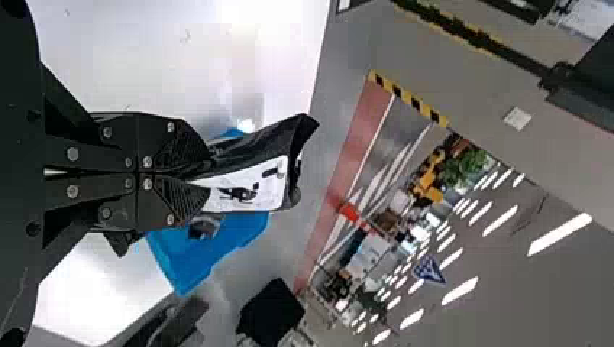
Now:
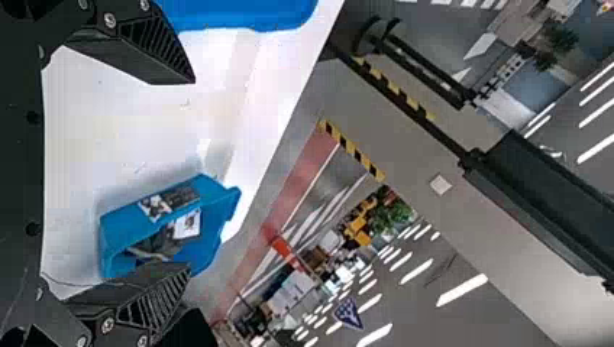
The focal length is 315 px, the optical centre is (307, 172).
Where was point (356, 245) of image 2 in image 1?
[428, 202]
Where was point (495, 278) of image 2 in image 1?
[602, 215]
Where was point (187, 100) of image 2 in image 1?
[187, 32]
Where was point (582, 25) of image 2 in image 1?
out of view
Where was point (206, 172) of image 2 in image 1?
[238, 126]
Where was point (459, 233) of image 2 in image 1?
[547, 169]
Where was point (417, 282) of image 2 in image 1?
[502, 232]
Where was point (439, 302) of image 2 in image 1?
[531, 250]
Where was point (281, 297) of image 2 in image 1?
[358, 261]
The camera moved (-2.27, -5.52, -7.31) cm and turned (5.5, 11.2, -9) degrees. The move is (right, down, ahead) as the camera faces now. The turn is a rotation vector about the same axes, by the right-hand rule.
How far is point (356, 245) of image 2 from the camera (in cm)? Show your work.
Same point in image 1: (428, 202)
Lens distortion: small
With the camera's turn undone = (428, 202) rotated by (-5.5, -11.2, 9) degrees = (355, 244)
Disparity in x = 355 - 356 = -1 px, too small to triangulate
Estimated depth ≈ 989.2 cm
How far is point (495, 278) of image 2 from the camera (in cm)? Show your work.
Same point in image 1: (602, 215)
Lens distortion: small
With the camera's turn undone = (602, 215) rotated by (-5.5, -11.2, 9) degrees = (498, 274)
Disparity in y = 274 - 278 = -4 px, too small to triangulate
Estimated depth ≈ 240.0 cm
